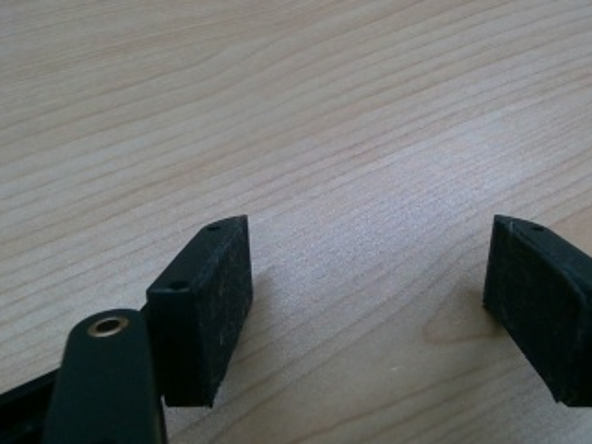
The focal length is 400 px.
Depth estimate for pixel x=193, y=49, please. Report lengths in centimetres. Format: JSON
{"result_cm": 16.3}

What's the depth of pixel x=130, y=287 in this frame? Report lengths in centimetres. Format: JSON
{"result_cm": 11.4}

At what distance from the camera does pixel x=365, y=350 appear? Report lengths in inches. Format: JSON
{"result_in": 3.9}

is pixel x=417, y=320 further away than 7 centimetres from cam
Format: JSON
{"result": true}

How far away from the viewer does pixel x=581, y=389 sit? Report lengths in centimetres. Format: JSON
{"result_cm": 6.3}

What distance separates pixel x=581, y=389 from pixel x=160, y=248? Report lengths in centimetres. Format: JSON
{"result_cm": 10.5}

